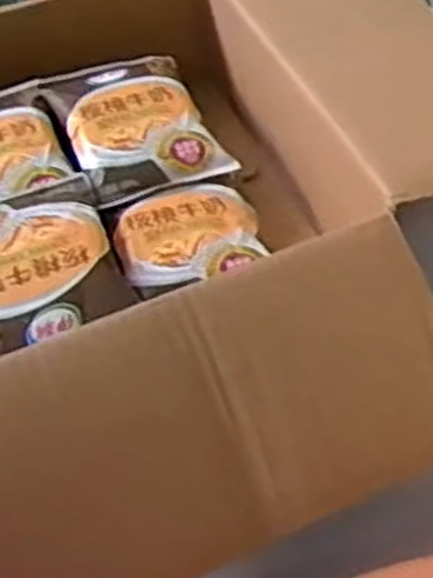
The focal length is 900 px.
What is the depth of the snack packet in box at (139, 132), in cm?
63.6
